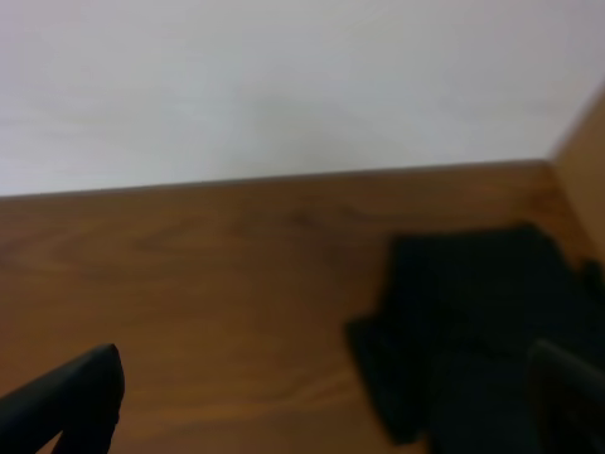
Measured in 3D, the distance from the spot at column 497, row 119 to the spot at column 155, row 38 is forty-nine centimetres.
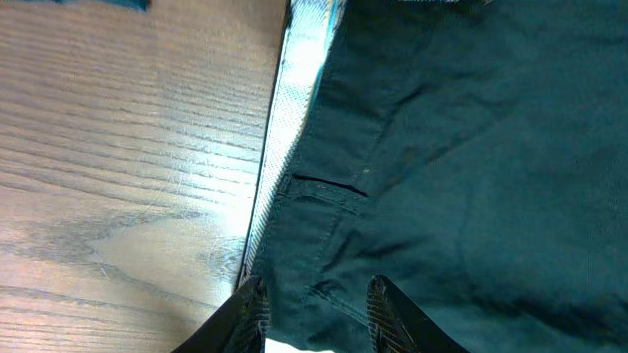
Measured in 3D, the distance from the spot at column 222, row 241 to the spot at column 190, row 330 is eight centimetres.
